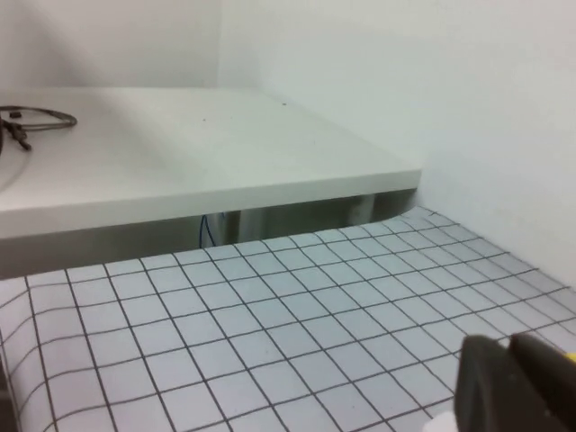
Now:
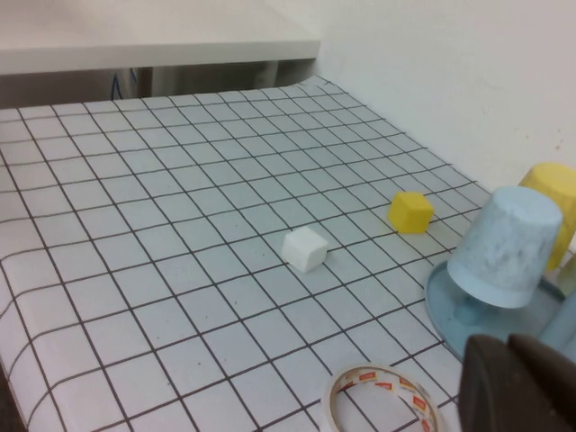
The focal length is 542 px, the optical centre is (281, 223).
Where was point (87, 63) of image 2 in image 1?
[178, 211]
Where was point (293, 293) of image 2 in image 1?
out of view
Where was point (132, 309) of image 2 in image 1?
out of view
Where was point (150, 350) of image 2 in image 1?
out of view
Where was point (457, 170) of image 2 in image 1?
out of view
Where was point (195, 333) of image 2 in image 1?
out of view
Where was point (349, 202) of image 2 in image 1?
hidden
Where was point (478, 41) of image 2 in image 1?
out of view
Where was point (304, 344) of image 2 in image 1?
out of view
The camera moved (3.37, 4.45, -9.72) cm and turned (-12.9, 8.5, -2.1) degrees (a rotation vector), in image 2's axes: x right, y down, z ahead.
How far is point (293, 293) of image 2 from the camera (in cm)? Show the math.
In image 1: out of view, so can't triangulate
Estimated depth ≈ 51.6 cm
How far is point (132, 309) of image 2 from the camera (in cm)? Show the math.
In image 1: out of view, so can't triangulate
Estimated depth ≈ 45.8 cm
